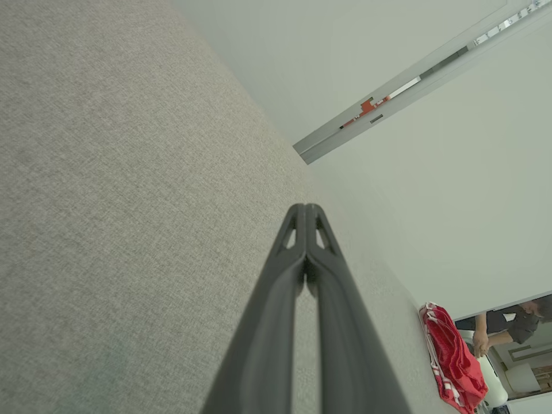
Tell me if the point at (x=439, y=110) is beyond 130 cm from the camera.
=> nope
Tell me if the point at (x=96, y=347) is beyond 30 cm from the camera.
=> nope
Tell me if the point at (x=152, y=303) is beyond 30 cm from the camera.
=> nope
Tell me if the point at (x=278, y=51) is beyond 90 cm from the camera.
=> nope
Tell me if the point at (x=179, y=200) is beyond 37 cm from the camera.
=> nope
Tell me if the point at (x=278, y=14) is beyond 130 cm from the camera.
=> nope
